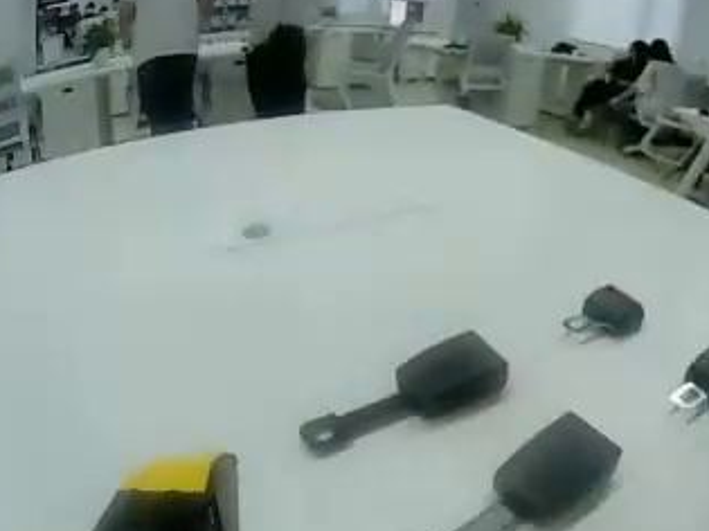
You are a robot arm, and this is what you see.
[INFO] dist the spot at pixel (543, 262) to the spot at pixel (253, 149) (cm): 56.5
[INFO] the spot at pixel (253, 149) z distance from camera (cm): 84.2
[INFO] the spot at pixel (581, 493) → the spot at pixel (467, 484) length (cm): 7.1
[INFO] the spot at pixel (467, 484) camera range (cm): 26.7
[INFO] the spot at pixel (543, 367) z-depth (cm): 35.3
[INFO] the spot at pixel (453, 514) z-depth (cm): 25.0
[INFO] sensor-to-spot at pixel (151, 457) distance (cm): 28.6
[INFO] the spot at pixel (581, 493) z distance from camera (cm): 22.9
